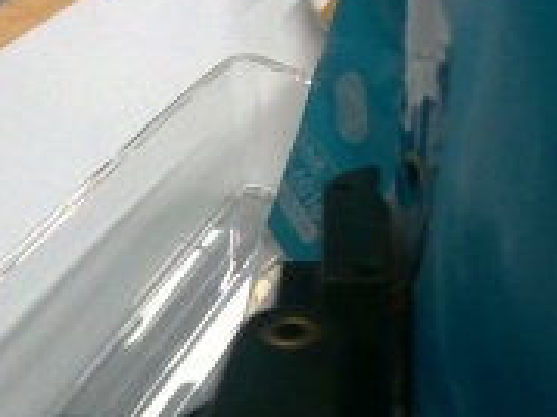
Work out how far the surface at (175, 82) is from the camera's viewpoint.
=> 39.7 cm
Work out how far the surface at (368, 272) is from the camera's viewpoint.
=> 8.3 cm
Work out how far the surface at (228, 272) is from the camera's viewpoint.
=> 30.3 cm
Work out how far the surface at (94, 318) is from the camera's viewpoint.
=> 28.5 cm
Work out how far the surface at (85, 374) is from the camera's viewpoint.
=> 26.7 cm
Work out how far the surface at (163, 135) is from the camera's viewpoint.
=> 26.5 cm
